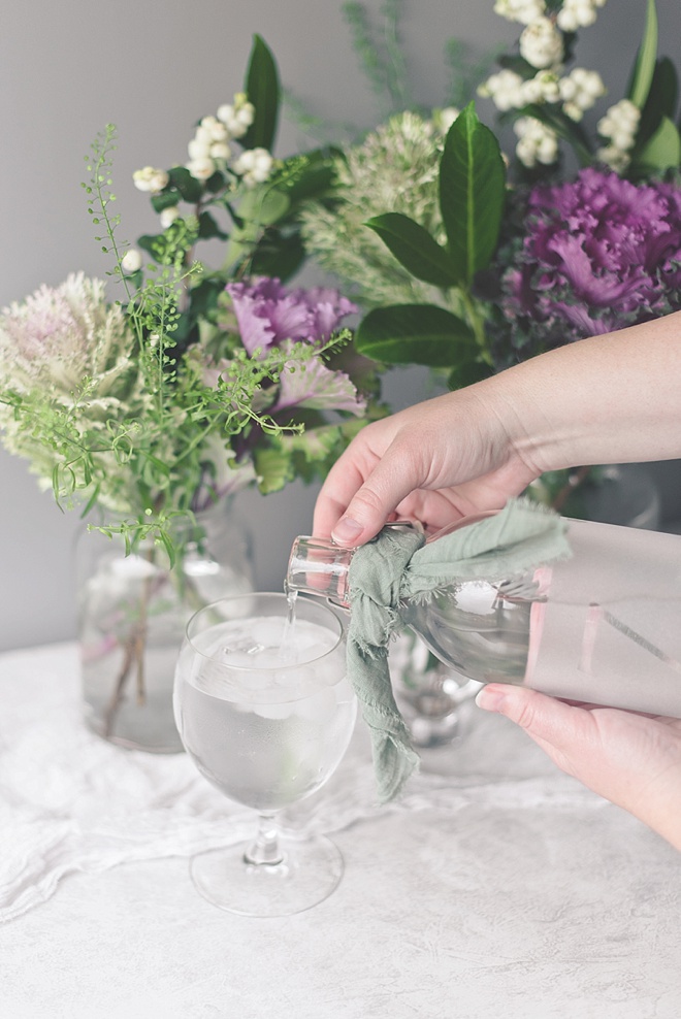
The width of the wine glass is 8.5 cm.
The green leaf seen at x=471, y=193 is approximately 3.5 cm in width.
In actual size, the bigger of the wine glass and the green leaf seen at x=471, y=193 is the wine glass.
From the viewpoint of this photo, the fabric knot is 68.3 cm away.
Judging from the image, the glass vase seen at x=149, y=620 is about 15.6 cm long.
